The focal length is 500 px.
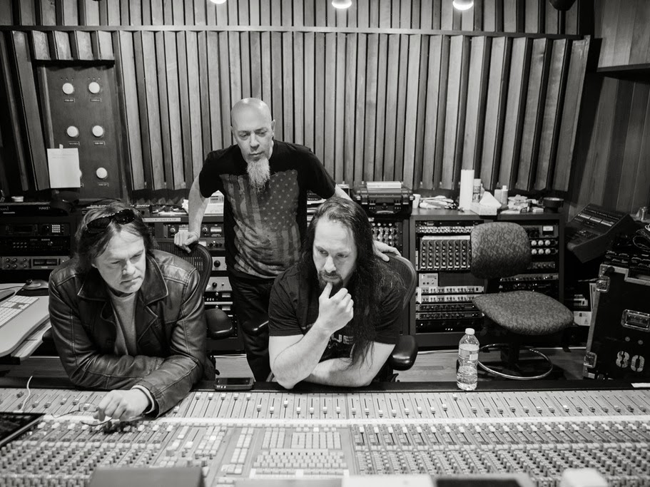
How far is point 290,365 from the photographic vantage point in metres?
1.64

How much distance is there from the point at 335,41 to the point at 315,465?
11.6ft

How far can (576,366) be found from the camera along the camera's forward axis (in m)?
3.86

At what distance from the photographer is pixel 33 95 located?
12.9 ft

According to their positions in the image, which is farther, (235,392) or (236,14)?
(236,14)

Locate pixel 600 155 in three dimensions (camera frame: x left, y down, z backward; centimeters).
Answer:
(-234, -75, -424)

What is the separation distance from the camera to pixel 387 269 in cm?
208

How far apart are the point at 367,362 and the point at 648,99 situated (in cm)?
357

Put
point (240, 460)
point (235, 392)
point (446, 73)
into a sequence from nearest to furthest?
point (240, 460), point (235, 392), point (446, 73)

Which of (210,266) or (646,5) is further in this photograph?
(646,5)

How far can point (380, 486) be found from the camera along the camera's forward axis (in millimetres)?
887

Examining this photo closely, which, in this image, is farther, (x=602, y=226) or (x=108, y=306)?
(x=602, y=226)

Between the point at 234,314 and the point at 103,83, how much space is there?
2144 millimetres

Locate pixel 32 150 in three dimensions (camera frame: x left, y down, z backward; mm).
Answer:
(2364, -750, -3982)

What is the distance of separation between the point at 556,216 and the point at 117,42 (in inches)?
147

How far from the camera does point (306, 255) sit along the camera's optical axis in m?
1.99

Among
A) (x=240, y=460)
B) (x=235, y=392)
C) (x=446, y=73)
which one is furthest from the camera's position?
(x=446, y=73)

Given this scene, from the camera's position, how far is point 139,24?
3945 millimetres

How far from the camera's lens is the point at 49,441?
135cm

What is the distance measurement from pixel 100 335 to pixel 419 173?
10.5 feet

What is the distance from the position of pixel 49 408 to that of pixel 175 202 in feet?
9.92

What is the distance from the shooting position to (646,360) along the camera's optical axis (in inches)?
124

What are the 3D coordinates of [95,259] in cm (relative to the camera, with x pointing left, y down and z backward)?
(82, 6, -175)
